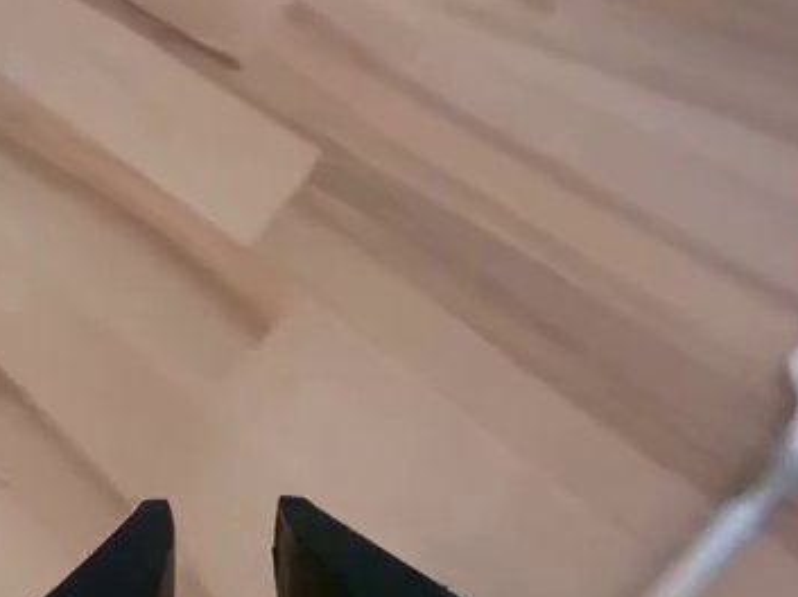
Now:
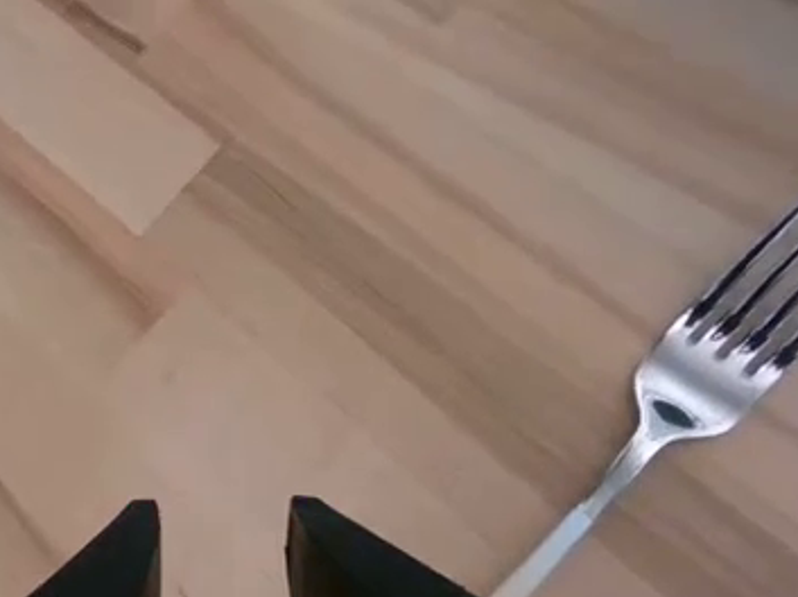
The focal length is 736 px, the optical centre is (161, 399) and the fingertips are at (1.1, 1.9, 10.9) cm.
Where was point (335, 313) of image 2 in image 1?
[456, 313]
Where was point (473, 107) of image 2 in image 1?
[593, 94]
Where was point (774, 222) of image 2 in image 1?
out of view
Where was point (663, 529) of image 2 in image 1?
out of view
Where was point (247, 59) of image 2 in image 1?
[345, 67]
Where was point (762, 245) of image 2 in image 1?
out of view
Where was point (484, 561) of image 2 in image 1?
[630, 558]
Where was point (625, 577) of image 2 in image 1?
out of view
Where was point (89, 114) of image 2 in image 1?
[186, 132]
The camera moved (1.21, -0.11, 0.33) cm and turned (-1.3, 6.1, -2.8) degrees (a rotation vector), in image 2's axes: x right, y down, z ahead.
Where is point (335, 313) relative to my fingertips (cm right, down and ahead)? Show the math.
In image 1: (456, 313)
Lens distortion: small
Without the rotation = (456, 313) rotated by (1.3, -6.1, 2.8) degrees = (373, 312)
Disparity in x = 373 - 335 = 38 px
Pixels from centre = 373 - 161 = 212 px
Depth = (focal length * move right - pixels from centre * move ahead) / disparity = (736 * 1.21 - 212 * 0.33) / 38 = (890.56 - 69.96) / 38 = 820.6 / 38 = 21.6 cm
Right of the camera = (x - centre x) * depth / focal length = (335 - 161) * 21.6 / 736 = 5.1 cm
Down from the camera = (y - centre y) * depth / focal length = (313 - 399) * 21.6 / 736 = -2.5 cm
Offset = (right, down, depth) - fingertips = (5.1, -2.5, 21.6) - (1.1, 1.9, 10.9) = (4.0, -4.4, 10.7) cm
Would closing now pinch that exact spot? no
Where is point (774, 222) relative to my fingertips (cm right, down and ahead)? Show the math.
In image 1: out of view, so can't triangulate
Estimated depth: about 18.7 cm
Right of the camera: about 15.8 cm
Down from the camera: about -4.6 cm
Offset = (right, down, depth) - fingertips = (15.8, -4.6, 18.7) - (1.1, 1.9, 10.9) = (14.7, -6.5, 7.8) cm
Would closing now pinch that exact spot? no
